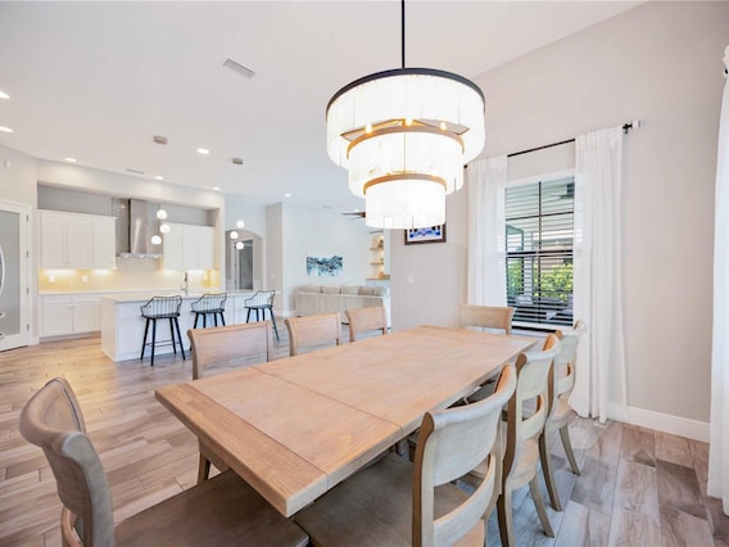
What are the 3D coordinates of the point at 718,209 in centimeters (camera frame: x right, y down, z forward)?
(197, -35, 175)

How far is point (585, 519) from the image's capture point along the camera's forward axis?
1.58m

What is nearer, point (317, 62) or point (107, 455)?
point (107, 455)

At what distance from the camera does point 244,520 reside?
0.99m

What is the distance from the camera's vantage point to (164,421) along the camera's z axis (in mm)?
2722

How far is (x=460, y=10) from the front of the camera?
8.10ft

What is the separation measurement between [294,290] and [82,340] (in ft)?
14.8

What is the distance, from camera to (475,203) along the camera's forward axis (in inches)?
130

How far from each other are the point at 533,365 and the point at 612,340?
206cm

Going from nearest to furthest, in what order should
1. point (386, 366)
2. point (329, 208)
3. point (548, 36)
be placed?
point (386, 366) < point (548, 36) < point (329, 208)

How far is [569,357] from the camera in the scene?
1.52m

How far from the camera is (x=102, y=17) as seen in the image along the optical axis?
253 cm

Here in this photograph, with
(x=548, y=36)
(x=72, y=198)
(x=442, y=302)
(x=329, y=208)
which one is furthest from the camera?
(x=329, y=208)

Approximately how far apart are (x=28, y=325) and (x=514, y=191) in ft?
25.3

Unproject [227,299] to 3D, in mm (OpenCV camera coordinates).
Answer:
(-2427, 470, 5726)

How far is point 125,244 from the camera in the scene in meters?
7.19

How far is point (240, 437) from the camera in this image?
91 cm

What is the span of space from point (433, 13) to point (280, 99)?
1.99 meters

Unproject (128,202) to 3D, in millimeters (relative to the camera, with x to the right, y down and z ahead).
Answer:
(-5241, -1585, 7208)

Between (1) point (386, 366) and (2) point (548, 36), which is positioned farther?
(2) point (548, 36)

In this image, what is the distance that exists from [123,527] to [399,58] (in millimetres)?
3661

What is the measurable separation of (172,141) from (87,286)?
4093 mm

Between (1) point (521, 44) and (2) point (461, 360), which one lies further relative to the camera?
(1) point (521, 44)
